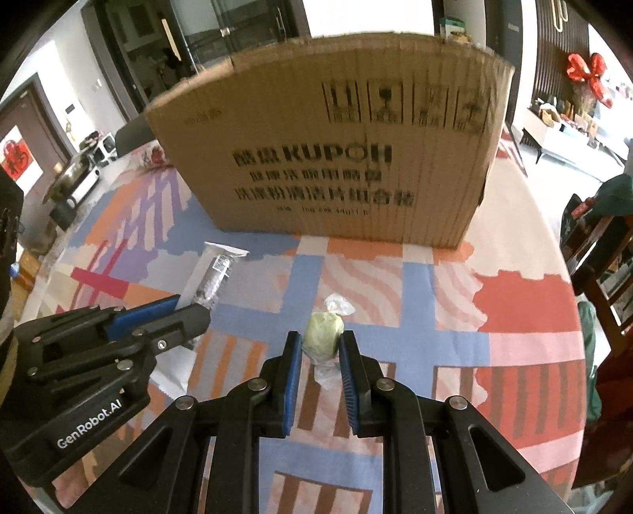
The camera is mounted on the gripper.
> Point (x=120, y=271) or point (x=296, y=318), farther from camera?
Checking point (x=120, y=271) against point (x=296, y=318), the farther from the camera turns out to be point (x=120, y=271).
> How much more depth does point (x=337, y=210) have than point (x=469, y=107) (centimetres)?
The camera's distance to point (x=337, y=210) is greater than its distance to point (x=469, y=107) by 9.4 centimeters.
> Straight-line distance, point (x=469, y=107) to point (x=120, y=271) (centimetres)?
The distance separating point (x=469, y=107) and point (x=120, y=271) is roughly 38.4 centimeters.
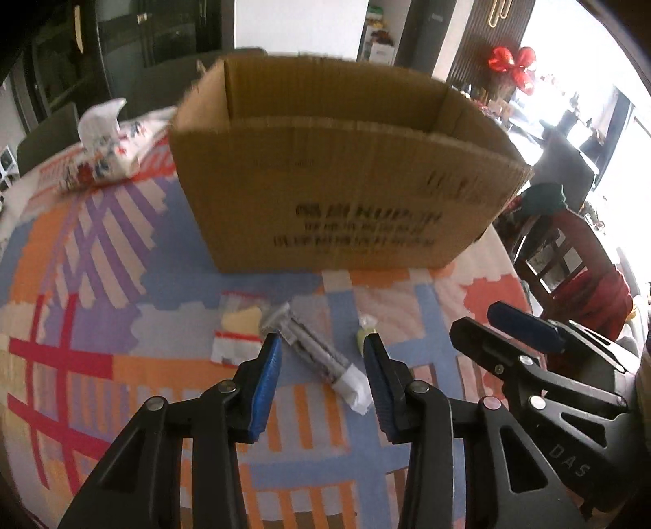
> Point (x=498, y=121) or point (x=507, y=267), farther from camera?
Checking point (x=498, y=121) against point (x=507, y=267), the farther from the camera turns out to be point (x=498, y=121).
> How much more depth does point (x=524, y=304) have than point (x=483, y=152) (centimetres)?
The camera's distance to point (x=524, y=304) is greater than its distance to point (x=483, y=152) by 13.2 centimeters.
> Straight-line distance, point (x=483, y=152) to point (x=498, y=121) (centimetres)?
The distance separating point (x=483, y=152) and point (x=498, y=121) is roughly 247.2 centimeters.
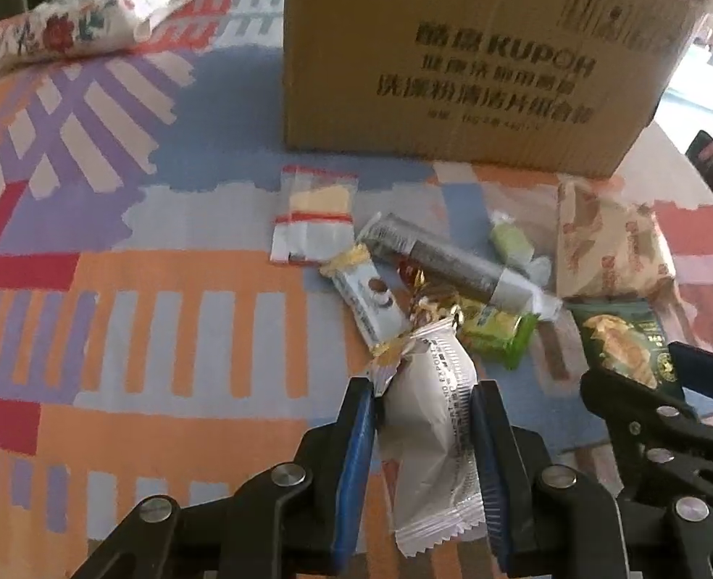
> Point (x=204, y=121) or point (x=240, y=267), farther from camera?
Checking point (x=204, y=121) against point (x=240, y=267), the farther from the camera turns out to be point (x=204, y=121).
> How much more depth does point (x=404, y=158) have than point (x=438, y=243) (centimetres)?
The camera's distance to point (x=404, y=158) is greater than its distance to point (x=438, y=243) by 5.9 centimeters.
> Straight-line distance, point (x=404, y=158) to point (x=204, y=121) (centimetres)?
The distance separating point (x=404, y=158) and point (x=204, y=121) is roughly 14.0 centimeters.
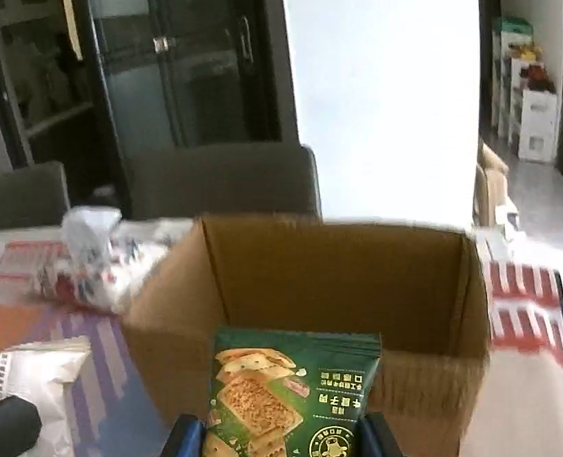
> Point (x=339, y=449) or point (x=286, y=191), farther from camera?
Checking point (x=339, y=449) against point (x=286, y=191), the farther from the camera turns out to be point (x=286, y=191).
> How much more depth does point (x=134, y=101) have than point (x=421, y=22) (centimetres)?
The camera's distance to point (x=134, y=101) is greater than its distance to point (x=421, y=22) by 46.1 centimeters.
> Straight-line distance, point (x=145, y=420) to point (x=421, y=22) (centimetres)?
The distance separating point (x=145, y=420) and point (x=421, y=22) is roughly 127.2 centimeters.
